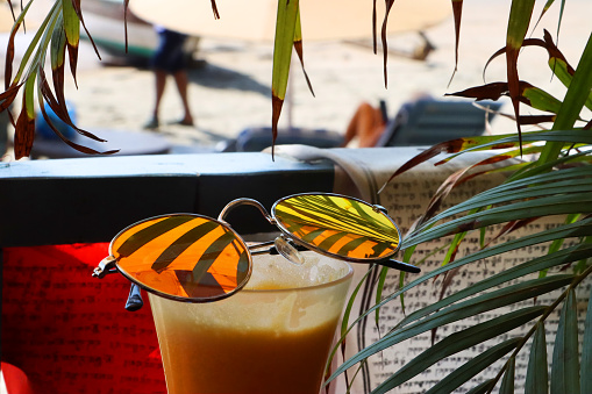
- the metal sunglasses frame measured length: 135 mm
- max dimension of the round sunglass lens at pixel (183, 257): 60 mm
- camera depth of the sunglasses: 465 mm
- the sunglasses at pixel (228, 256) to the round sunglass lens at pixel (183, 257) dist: 19 mm
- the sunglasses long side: 133 mm
